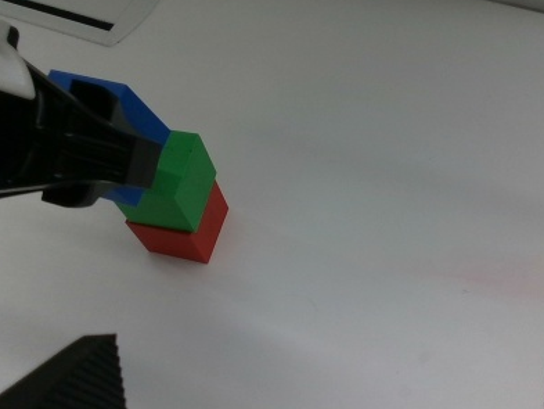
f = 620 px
The estimated depth of the green cube at pixel (177, 180) from the camera is 0.405 meters.
The green cube at pixel (177, 180) lies at a distance from the blue cube at pixel (132, 107) of about 0.057 meters.
Depth-wise, of the blue cube at pixel (132, 107) and the surface at (205, 182), the nearer is the blue cube at pixel (132, 107).
The surface at (94, 384) has a depth from the camera of 0.107 meters.
The camera is separated from the surface at (442, 273) by 0.444 meters.
The surface at (137, 176) is at a depth of 0.319 meters.
From the viewpoint of this photo, the surface at (278, 136) is 0.524 meters away.
The z-distance from the camera to the surface at (384, 368) is 0.418 meters.
